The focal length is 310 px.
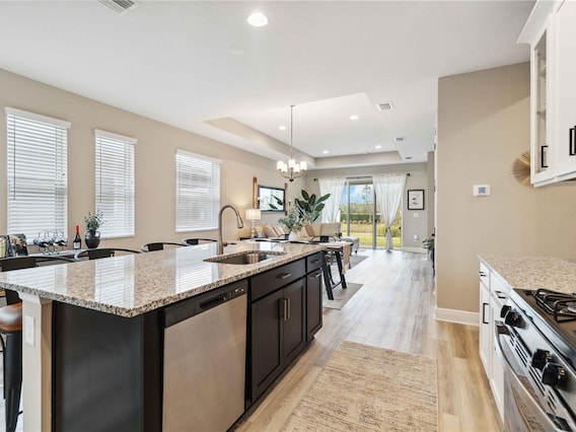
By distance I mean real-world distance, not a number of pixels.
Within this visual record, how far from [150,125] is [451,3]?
4.38 metres

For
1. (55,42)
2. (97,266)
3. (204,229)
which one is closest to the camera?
(97,266)

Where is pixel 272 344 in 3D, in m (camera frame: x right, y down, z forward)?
(-0.11, 0.85, 2.06)

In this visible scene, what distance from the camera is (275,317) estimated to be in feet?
6.82

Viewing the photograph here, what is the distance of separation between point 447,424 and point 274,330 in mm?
1151

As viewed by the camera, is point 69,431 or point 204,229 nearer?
point 69,431

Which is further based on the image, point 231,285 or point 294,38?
point 294,38

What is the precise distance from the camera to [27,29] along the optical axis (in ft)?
8.29

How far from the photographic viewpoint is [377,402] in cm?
206

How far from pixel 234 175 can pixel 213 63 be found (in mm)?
4130

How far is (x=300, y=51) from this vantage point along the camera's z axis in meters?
2.96

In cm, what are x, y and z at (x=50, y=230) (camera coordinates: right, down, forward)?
(-290, 18, 366)

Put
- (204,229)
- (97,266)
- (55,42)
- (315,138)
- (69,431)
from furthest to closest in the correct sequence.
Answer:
1. (315,138)
2. (204,229)
3. (55,42)
4. (97,266)
5. (69,431)

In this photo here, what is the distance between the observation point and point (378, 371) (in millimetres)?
2433

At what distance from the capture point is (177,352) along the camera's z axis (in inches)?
50.4

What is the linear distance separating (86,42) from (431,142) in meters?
6.67

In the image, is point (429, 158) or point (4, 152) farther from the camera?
point (429, 158)

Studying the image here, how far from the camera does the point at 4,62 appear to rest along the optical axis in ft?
10.1

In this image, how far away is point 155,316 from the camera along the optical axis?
1.19 meters

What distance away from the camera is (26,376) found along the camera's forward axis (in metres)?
1.39

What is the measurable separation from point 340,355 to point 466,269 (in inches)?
73.1

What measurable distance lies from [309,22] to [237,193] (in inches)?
203

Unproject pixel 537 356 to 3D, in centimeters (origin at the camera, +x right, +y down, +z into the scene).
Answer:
(77, 43, 99)
